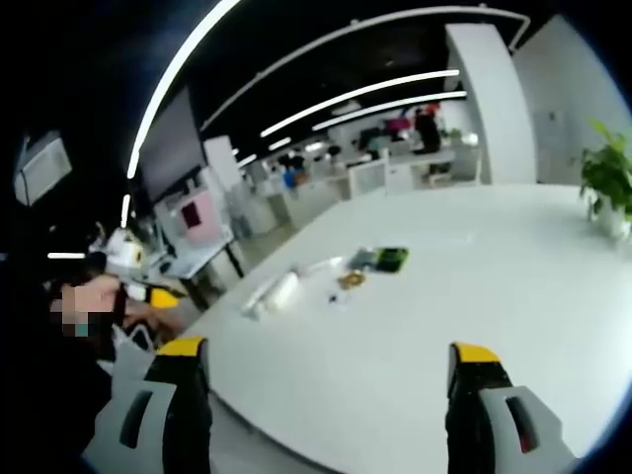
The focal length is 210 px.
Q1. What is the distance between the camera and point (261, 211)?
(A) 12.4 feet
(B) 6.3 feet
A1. A

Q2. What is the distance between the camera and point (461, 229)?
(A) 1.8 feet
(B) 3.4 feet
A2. A

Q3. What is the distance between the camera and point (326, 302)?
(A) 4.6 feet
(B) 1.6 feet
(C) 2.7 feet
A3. B

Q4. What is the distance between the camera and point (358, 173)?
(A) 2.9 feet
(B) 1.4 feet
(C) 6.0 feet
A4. C

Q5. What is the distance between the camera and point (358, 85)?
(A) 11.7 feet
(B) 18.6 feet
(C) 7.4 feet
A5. A

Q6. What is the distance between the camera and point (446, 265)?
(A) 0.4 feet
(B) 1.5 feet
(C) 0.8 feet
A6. B

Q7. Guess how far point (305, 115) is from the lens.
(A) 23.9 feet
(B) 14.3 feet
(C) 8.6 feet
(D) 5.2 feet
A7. B

